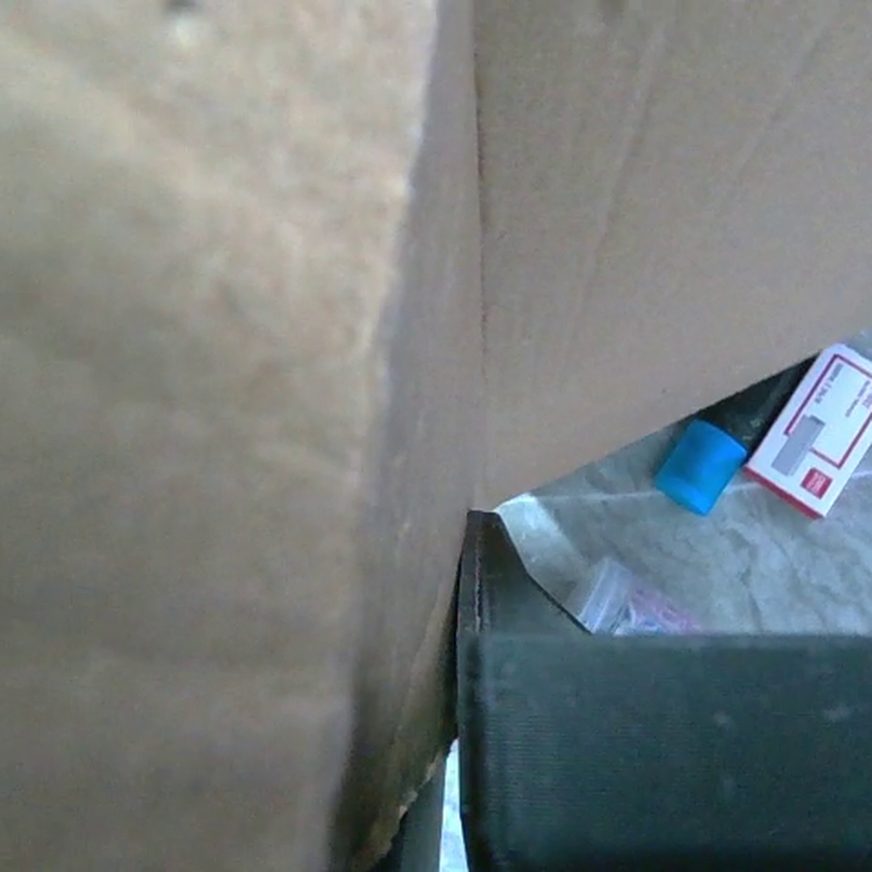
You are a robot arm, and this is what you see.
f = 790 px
Operator: If the camera panned left, would the blue cap at x=709, y=455's distance from the centre of the view grow?
Robot: yes
Operator: Which vertical line of a 3x3 composition grid lies farther from the blue cap at x=709, y=455: left or right?
Robot: left
Operator: To move the small white-and-red packet at x=816, y=444 farther from the middle of the picture, which way would it have to go, right or left?
Robot: right
